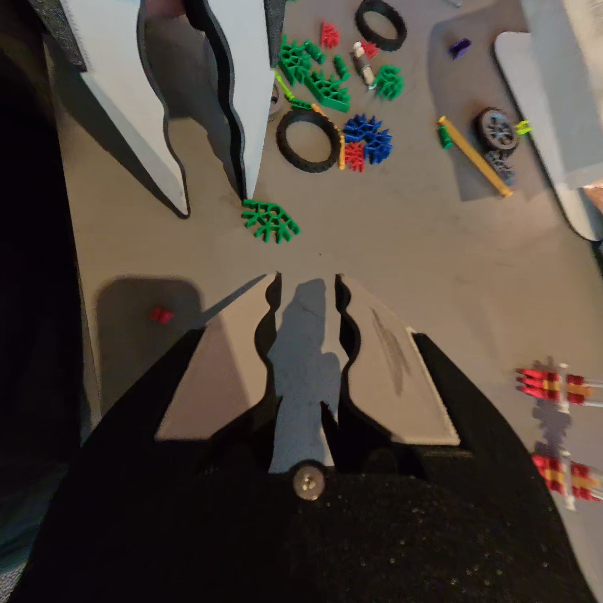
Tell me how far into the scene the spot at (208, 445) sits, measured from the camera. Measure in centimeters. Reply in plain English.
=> It's about 6.2 cm away.
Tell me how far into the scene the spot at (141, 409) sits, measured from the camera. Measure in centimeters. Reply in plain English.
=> It's about 6.9 cm away.
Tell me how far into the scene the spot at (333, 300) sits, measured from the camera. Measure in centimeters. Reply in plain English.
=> It's about 17.4 cm away.
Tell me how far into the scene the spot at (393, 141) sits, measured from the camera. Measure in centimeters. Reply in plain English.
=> It's about 21.4 cm away.
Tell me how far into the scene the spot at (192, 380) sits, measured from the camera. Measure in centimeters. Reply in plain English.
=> It's about 7.7 cm away.
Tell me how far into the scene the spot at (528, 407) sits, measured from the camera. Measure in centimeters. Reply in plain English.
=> It's about 19.3 cm away.
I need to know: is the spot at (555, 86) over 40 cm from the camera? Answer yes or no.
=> No
